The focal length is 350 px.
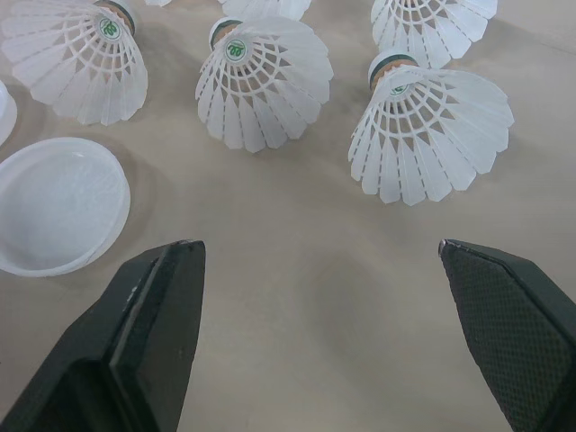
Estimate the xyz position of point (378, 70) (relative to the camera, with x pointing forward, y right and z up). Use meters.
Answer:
(0.166, 0.043, 0.069)

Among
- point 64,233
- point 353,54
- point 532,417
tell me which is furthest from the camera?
point 353,54

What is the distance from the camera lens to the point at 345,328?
0.131 metres

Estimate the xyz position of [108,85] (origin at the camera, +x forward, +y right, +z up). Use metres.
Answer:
(0.188, -0.094, 0.070)

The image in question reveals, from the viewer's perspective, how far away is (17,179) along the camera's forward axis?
17.3 centimetres

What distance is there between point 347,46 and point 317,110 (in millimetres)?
58

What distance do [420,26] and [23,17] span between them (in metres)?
0.198

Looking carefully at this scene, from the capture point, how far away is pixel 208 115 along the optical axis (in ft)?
0.584

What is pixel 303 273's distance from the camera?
144 mm

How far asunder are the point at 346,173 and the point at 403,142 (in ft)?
0.095

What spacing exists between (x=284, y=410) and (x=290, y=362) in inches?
0.61

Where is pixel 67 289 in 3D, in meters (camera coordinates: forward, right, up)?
(0.146, -0.090, -0.029)

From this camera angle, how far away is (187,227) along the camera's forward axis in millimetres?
157

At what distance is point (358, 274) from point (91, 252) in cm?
10.9

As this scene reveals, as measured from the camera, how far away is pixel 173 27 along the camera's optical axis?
218mm

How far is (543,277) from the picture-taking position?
7.0 cm

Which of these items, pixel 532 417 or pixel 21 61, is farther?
pixel 21 61

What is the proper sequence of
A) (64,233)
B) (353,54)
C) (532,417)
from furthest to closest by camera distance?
(353,54) → (64,233) → (532,417)

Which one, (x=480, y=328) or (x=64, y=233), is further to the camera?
(x=64, y=233)

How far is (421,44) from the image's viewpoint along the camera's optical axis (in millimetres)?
182

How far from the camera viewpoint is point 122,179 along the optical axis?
0.537 ft

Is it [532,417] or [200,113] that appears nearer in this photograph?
[532,417]

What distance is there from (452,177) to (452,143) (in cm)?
1.5
